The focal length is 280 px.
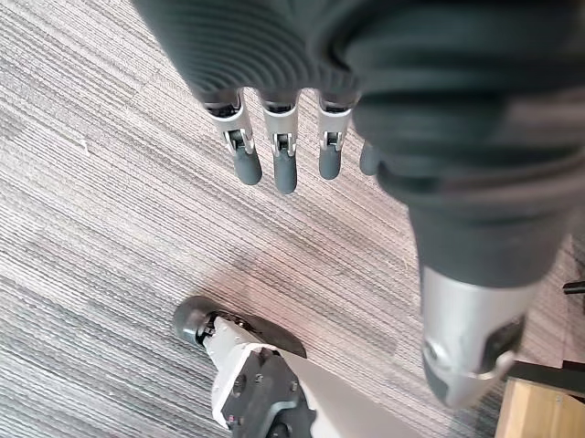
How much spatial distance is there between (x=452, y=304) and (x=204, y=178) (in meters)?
0.400

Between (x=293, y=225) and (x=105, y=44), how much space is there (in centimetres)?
38.2

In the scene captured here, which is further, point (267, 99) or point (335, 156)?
point (335, 156)

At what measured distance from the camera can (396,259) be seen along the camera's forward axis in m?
0.474

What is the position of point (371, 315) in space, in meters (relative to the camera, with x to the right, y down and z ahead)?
(0.114, 0.142, 0.440)

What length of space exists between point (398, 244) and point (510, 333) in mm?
436

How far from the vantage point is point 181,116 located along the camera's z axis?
41.4cm

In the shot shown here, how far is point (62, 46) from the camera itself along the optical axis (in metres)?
0.381

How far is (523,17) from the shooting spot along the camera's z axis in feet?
0.121

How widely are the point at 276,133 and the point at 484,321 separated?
0.403ft

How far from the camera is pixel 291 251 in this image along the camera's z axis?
16.68 inches

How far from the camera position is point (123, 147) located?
385 mm

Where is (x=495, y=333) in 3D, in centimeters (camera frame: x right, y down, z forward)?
(4.4, 2.4, 6.2)

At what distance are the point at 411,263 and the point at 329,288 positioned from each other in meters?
0.163

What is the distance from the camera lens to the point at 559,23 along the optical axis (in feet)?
0.121

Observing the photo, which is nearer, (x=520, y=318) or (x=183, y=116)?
(x=520, y=318)

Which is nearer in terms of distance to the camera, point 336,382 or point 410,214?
point 410,214

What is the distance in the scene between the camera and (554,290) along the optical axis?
575 millimetres

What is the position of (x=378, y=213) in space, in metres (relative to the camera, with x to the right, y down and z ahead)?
(0.138, -0.025, 0.483)

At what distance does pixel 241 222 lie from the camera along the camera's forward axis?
1.352ft

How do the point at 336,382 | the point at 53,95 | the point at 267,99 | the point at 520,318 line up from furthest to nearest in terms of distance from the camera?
the point at 53,95 → the point at 336,382 → the point at 267,99 → the point at 520,318

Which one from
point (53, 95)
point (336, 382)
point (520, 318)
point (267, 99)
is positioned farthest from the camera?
point (53, 95)
